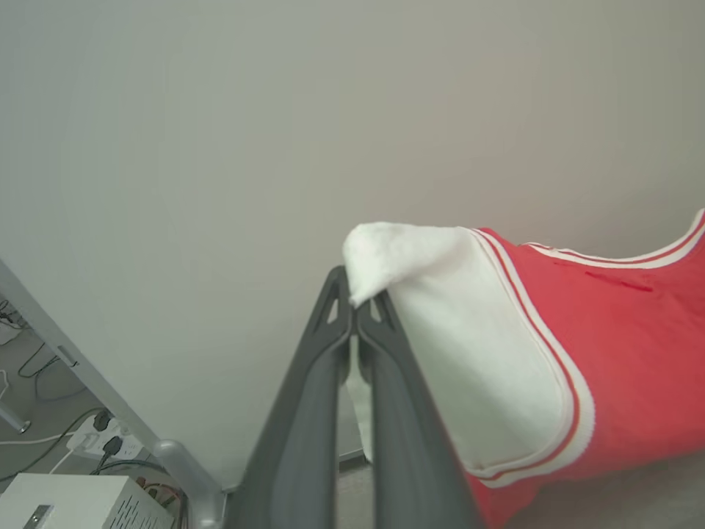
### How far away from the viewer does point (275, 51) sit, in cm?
28.8cm

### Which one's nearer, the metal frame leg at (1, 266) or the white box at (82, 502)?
The metal frame leg

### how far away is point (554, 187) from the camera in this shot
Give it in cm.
39.6cm

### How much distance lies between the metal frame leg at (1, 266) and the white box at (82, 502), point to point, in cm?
42.8cm

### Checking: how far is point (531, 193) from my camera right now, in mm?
394mm

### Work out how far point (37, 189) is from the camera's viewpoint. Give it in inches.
12.1in

